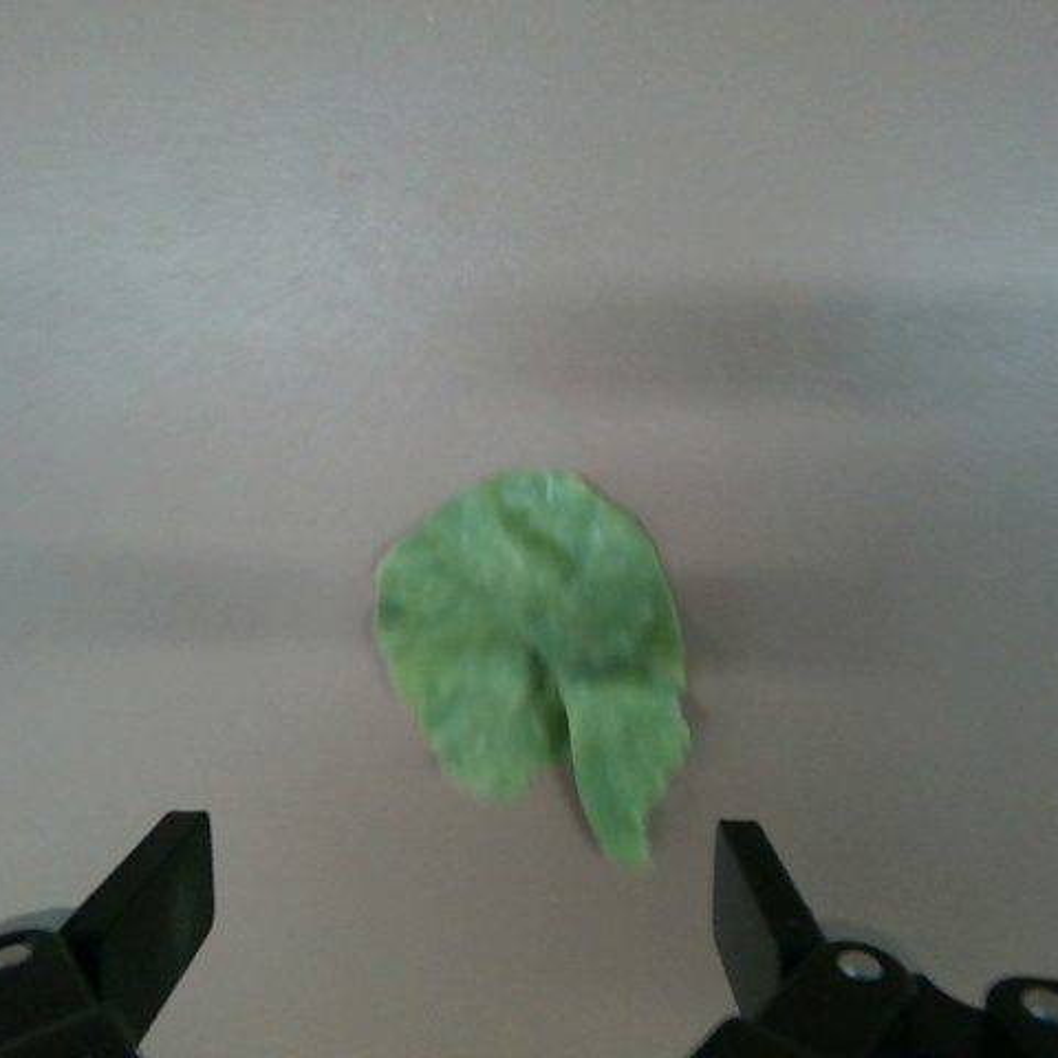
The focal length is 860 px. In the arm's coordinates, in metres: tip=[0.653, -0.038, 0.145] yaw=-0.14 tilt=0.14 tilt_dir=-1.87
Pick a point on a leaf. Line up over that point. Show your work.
Leaf: pixel (527, 633)
Where the gripper would land: (496, 632)
Offset right in the image ≈ 0.011 m
Offset up in the image ≈ 0.000 m
Image right, in the arm's axes = (cos(yaw), sin(yaw)) = (cos(-0.14), sin(-0.14)) = (0.990, -0.140)
Image up, in the arm's axes = (-sin(yaw), cos(yaw)) = (0.140, 0.990)
Move = offset right × image right + offset up × image up = 0.011 × (0.990, -0.140) + 0.000 × (0.140, 0.990) = (0.011, -0.002) m
Target = tip + move = (0.653, -0.038) + (0.011, -0.002) = (0.664, -0.040) m
Distance to move = √(0.011² + (-0.002)²) = 0.011 m
Lined up before the move (within 0.02 m)? 0.011 < 0.02, so yes
